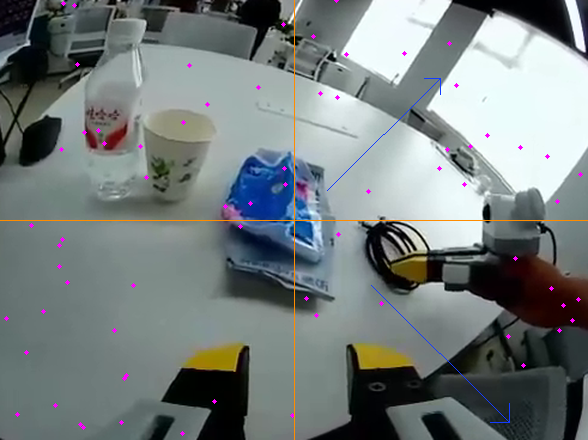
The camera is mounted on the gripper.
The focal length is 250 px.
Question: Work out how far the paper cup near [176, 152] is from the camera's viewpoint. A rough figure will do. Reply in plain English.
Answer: Looks like 0.20 m.

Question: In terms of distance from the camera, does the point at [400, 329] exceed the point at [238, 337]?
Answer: yes

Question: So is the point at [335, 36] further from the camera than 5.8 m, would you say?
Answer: no

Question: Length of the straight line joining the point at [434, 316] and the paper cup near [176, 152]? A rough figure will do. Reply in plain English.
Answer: Straight line: 0.36 m.

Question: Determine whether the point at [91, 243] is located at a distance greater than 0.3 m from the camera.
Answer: no

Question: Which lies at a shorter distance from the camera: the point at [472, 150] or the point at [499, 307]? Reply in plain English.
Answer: Closer: the point at [499, 307]

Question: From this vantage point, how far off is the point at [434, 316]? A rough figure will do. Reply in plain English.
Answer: The camera is 0.29 m from the point at [434, 316].

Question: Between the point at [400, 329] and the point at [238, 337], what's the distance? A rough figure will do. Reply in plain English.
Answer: About 0.18 m apart.

